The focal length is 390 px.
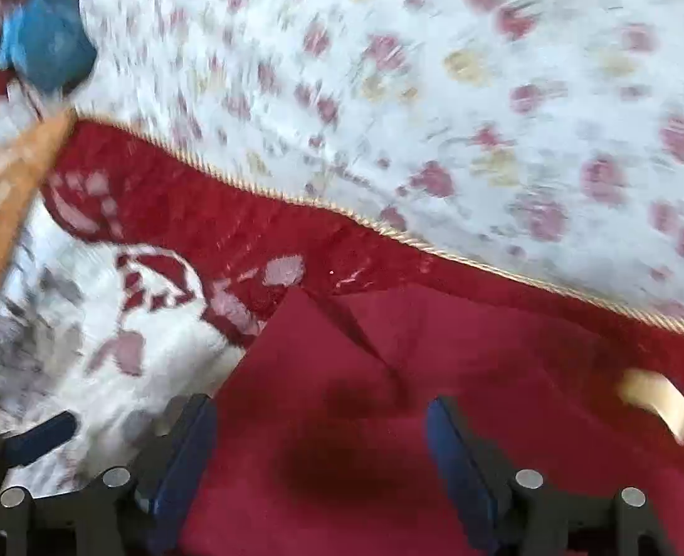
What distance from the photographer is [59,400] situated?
246 millimetres

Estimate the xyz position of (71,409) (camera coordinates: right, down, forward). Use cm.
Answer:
(-21.2, 10.2, 23.6)

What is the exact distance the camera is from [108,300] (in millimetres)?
319

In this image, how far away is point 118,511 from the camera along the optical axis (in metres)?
0.060

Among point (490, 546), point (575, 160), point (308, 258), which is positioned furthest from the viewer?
point (308, 258)

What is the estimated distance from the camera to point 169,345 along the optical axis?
0.820 ft

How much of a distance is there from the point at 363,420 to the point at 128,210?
0.317 metres

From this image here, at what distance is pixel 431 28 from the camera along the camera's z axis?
0.695 feet

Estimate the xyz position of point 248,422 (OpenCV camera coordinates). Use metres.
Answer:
(-0.045, 0.069, 0.172)

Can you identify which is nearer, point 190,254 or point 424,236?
point 424,236

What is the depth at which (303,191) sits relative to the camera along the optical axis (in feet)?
1.081

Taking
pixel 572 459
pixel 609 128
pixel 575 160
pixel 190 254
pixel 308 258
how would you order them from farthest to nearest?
pixel 190 254 → pixel 308 258 → pixel 575 160 → pixel 609 128 → pixel 572 459

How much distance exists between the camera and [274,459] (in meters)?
0.157

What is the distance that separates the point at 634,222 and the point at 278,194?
29.0 centimetres

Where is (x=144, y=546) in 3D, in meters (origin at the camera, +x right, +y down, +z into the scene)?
(-0.039, 0.054, 0.056)

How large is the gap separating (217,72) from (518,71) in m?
0.268

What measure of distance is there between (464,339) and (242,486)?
135 mm

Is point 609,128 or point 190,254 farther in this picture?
point 190,254

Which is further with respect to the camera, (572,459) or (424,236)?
(424,236)

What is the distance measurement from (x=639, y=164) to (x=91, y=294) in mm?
452

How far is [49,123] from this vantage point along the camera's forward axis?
0.361 metres

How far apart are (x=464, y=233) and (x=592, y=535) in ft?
0.726

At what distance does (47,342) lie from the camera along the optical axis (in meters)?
0.295
